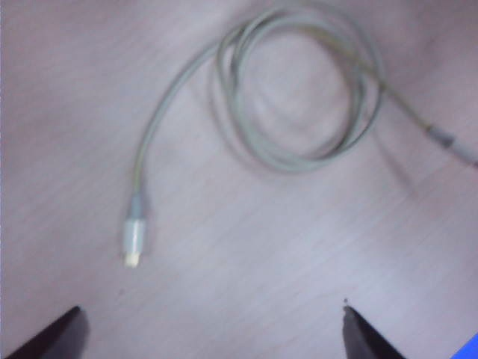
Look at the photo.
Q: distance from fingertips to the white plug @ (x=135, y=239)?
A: 9.1 centimeters.
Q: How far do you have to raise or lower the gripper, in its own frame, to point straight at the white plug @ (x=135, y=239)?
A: Down: 3.1 centimeters.
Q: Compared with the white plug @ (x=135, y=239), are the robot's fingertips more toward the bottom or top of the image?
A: Bottom.
